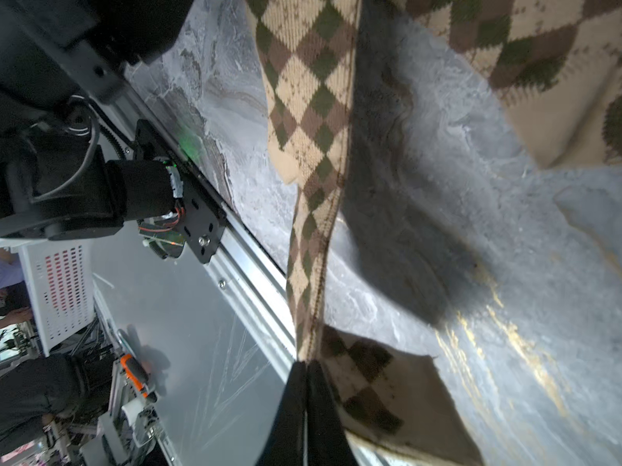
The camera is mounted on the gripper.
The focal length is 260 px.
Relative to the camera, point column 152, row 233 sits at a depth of 12.9 inches.
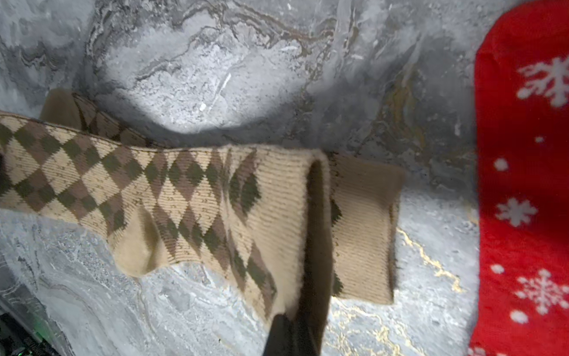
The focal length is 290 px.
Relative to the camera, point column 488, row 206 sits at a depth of 4.7 inches.
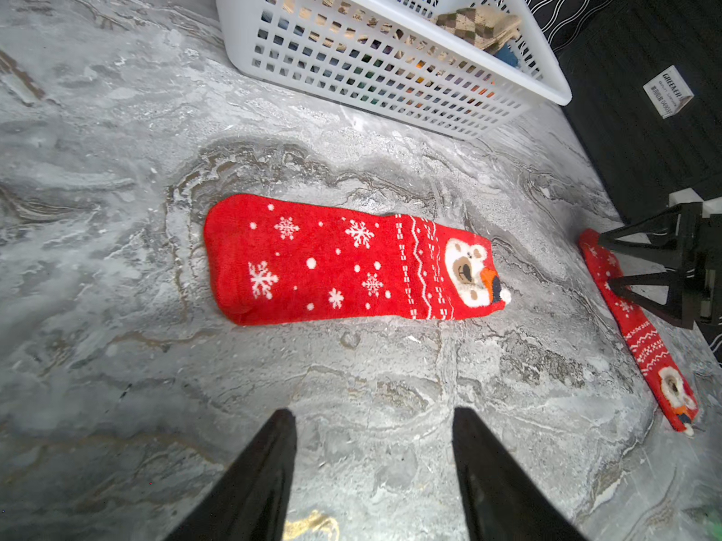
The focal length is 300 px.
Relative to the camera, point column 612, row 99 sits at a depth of 19.2 inches.
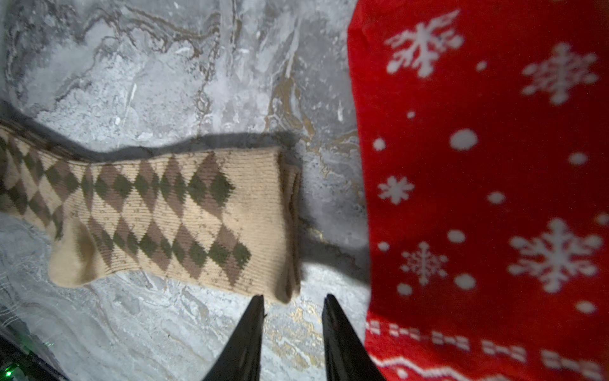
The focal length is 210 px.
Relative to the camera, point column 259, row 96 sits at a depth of 4.1 inches.
